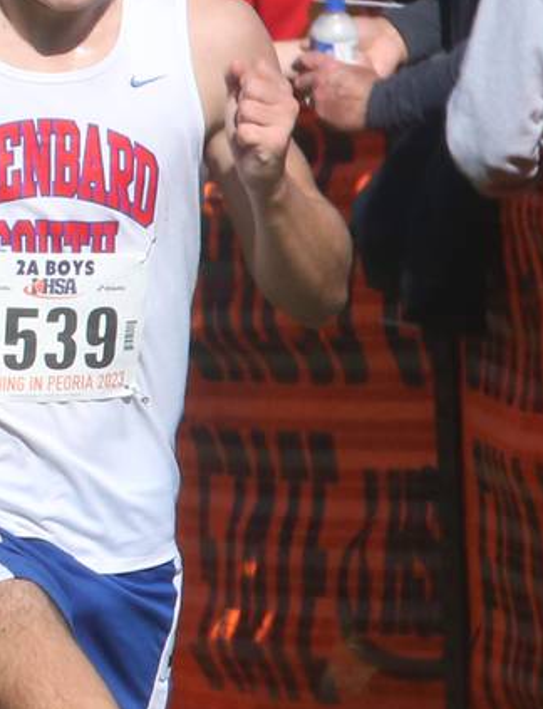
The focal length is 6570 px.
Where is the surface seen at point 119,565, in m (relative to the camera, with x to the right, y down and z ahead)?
(-0.24, 0.33, 10.21)

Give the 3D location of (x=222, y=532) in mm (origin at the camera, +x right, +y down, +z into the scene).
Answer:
(-146, 523, 19336)

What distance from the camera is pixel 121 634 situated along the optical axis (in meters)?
10.2

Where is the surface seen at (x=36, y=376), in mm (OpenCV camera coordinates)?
(-361, 33, 10064)

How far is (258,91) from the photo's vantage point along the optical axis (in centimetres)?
947

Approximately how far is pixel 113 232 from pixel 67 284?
11 cm

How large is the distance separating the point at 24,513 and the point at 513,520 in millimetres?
7427

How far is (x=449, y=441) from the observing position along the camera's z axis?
17.8 m

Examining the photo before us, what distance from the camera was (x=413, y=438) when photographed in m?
18.2

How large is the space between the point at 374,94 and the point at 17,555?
714 centimetres

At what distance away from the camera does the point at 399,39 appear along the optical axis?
56.7 ft

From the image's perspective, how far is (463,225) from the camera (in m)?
16.9

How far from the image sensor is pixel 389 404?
18303 mm

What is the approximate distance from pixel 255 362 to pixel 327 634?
855 millimetres

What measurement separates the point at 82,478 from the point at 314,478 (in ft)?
28.3

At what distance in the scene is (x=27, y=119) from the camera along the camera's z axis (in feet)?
32.4

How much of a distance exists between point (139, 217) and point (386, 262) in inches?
285

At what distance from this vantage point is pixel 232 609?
63.4ft

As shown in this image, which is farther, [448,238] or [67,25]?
[448,238]
